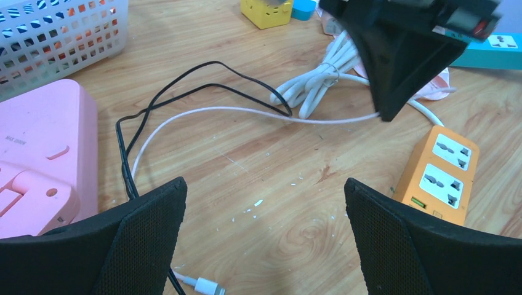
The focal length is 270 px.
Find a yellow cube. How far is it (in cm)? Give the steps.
Pixel: (267, 15)
Opposite edges: (244, 14), (290, 14)
Size in pixels = 290 - 244 = 46 px
Real size: about 7.3 cm
Depth = focal length * real size / size in pixels = 270 * 7.3 / 46 = 42.8 cm
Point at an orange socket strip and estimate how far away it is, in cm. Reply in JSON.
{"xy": [436, 182], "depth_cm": 23.1}
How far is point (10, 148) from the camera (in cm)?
18.9
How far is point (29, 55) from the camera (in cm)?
23.4
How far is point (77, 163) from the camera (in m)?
0.190
